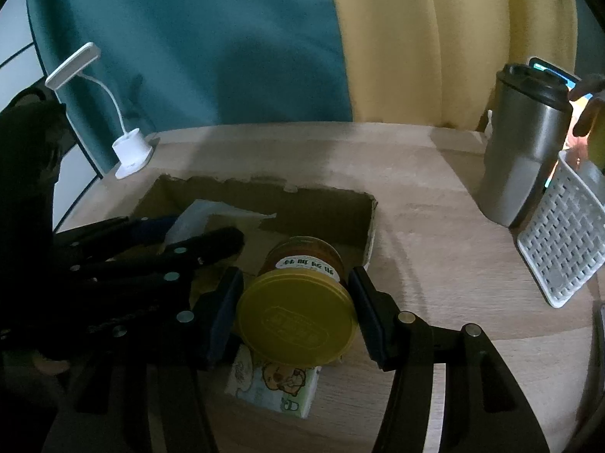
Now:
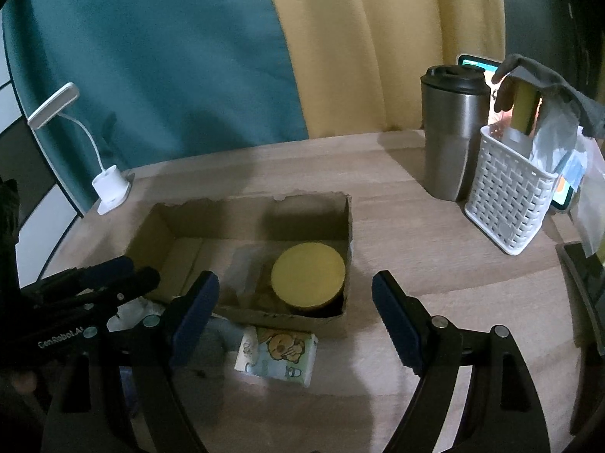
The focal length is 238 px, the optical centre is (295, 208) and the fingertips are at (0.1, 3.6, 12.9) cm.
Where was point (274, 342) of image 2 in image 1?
[270, 369]
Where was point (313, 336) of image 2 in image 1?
[316, 368]
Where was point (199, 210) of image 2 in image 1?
[203, 189]
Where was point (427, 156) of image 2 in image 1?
[487, 168]
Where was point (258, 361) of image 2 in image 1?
[251, 388]
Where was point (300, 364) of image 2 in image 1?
[299, 398]
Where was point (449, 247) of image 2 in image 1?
[492, 285]
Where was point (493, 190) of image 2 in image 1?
[556, 230]
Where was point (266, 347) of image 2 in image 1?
[261, 373]
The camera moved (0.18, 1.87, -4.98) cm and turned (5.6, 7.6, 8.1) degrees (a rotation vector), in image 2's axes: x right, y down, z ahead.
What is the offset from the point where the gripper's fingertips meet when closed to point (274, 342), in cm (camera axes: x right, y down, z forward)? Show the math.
Same point in image 1: (270, 369)
Lens distortion: too large to triangulate
Depth ≈ 17.4 cm
Right of the camera ≈ -1.8 cm
Down from the camera ≈ 11.1 cm
Offset = (right, down, depth) − fingertips = (-1.8, 11.1, 17.4) − (0.1, 3.6, 12.9) = (-1.9, 7.5, 4.5) cm
Would the fingertips close on that exact spot? no
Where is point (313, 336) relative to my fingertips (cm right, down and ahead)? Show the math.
Same point in image 1: (316, 368)
Lens distortion: too large to triangulate
Depth ≈ 17.6 cm
Right of the camera ≈ 1.5 cm
Down from the camera ≈ 10.6 cm
Offset = (right, down, depth) − fingertips = (1.5, 10.6, 17.6) − (0.1, 3.6, 12.9) = (1.4, 7.0, 4.7) cm
Would the fingertips close on that exact spot? no
